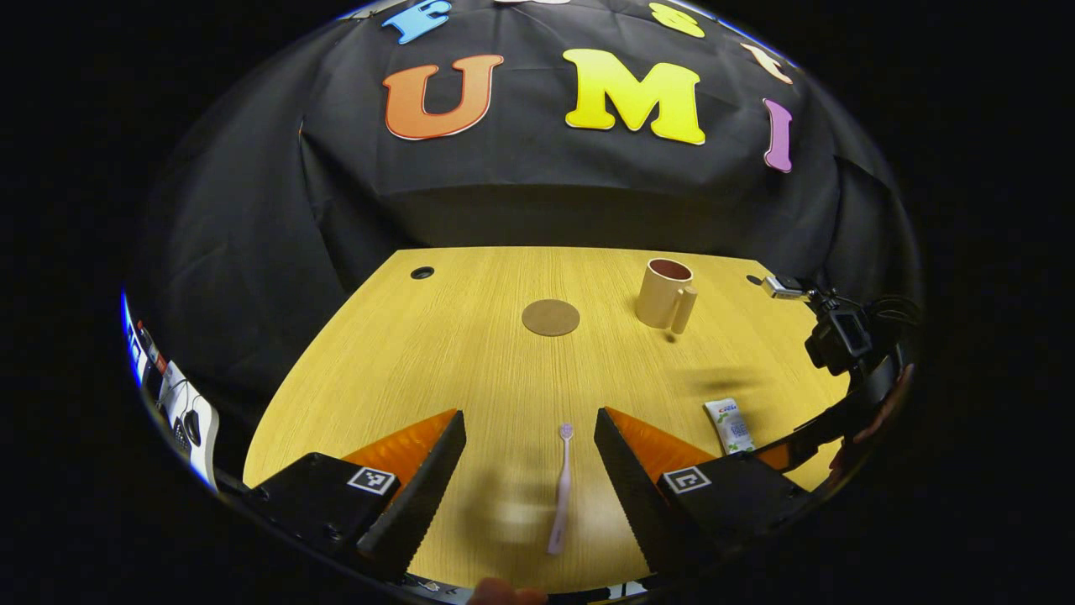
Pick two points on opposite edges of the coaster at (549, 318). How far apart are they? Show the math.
True span ≈ 9.6 cm
Edge pixels: (521, 318), (579, 318)
Apparent span = 579 − 521 = 58 px
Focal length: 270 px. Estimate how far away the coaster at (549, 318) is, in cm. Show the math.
Distance = focal length × true span ÷ apparent span = 270 × 9.6 ÷ 58 = 44.7 cm
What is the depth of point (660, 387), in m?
0.310
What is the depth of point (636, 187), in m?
0.595
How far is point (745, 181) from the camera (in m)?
0.532
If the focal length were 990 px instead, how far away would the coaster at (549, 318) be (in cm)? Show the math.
Distance = focal length × true span ÷ apparent span = 990 × 9.6 ÷ 58 = 163.9 cm
